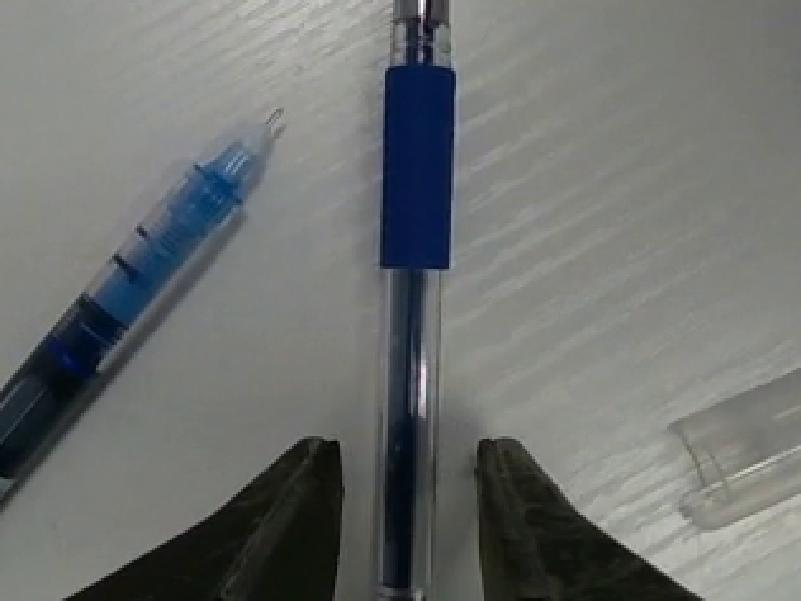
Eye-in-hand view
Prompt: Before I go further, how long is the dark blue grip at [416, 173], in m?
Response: around 0.029 m

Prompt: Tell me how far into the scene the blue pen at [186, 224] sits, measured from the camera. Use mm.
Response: around 141 mm

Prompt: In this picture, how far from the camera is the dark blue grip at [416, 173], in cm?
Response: around 14.3 cm

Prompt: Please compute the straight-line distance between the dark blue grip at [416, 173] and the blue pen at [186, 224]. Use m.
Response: around 0.034 m

